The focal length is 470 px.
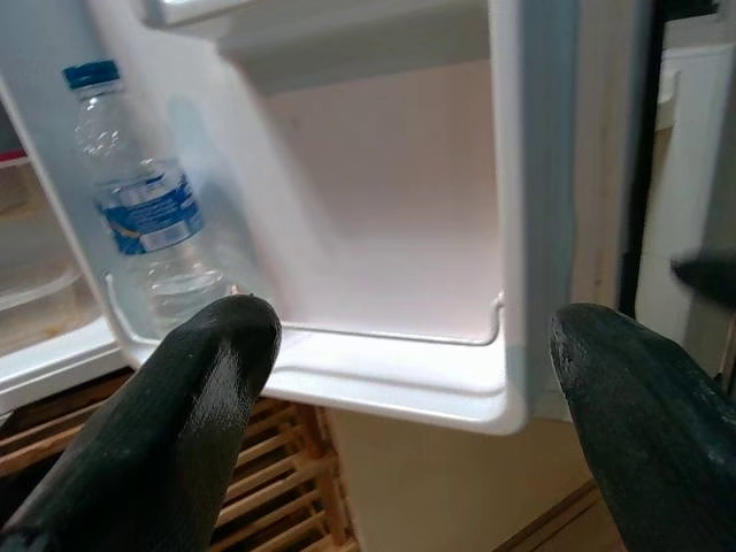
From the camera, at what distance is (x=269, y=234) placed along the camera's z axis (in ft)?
1.108

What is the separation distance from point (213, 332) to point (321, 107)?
231 millimetres

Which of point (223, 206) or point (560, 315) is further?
point (223, 206)

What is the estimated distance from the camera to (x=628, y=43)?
0.196 metres

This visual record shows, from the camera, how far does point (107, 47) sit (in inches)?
12.83

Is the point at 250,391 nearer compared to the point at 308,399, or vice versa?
the point at 250,391

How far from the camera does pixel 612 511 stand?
7.9cm

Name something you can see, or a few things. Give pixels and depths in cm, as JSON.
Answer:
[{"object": "bottle", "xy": [144, 212], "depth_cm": 30.7}]

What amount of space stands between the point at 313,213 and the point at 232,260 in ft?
0.273

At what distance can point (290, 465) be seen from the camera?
2.019 ft

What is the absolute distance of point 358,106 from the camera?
0.883 feet

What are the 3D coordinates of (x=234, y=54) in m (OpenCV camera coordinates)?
(-0.084, -0.136, 0.287)

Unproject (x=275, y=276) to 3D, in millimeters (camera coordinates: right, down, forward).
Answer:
(-72, 1, 355)

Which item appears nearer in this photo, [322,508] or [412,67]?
[412,67]

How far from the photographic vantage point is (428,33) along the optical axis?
23.1 cm

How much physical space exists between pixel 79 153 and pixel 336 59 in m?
0.199

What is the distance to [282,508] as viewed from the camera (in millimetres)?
640

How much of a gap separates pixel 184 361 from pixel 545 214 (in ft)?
0.565
